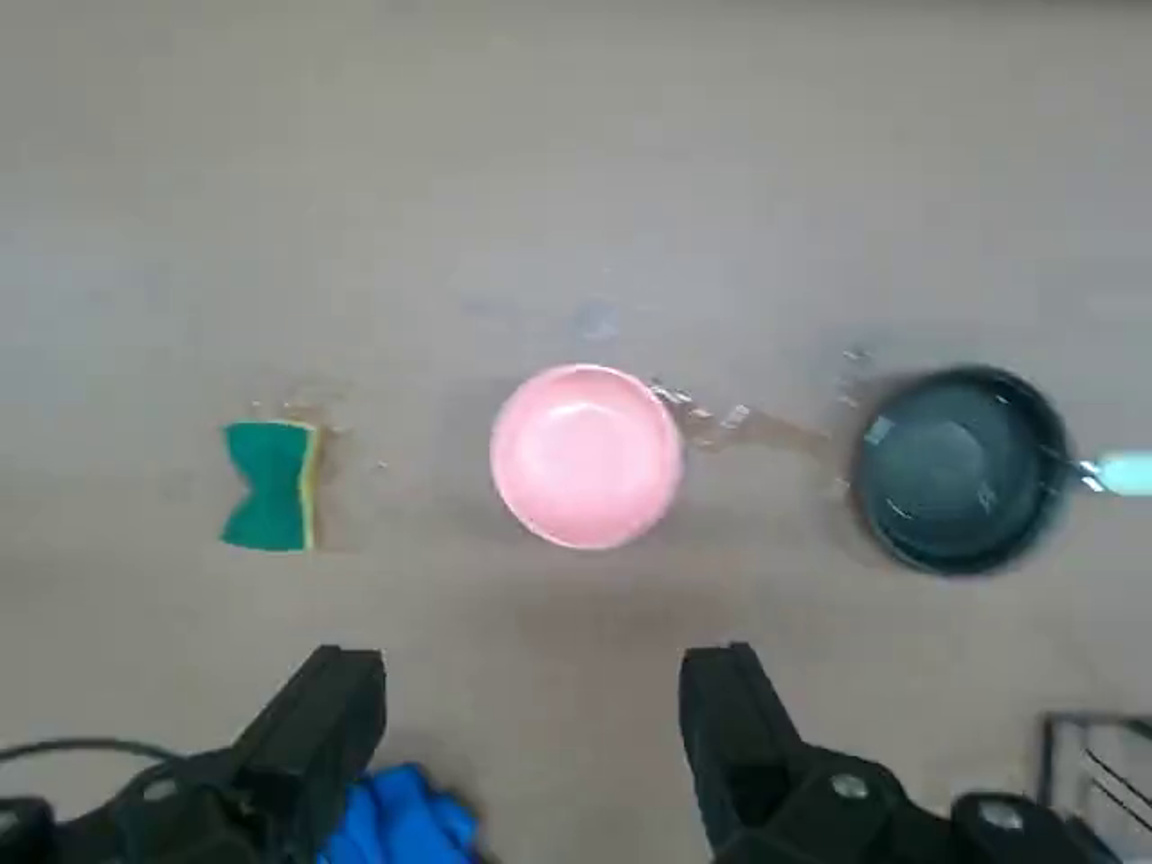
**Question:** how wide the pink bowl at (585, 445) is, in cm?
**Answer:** 14.5 centimetres

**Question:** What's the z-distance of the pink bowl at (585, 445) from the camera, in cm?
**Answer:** 54.8 centimetres

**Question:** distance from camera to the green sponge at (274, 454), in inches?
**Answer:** 21.6 inches

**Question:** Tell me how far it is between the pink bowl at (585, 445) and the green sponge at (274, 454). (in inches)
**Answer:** 9.7 inches

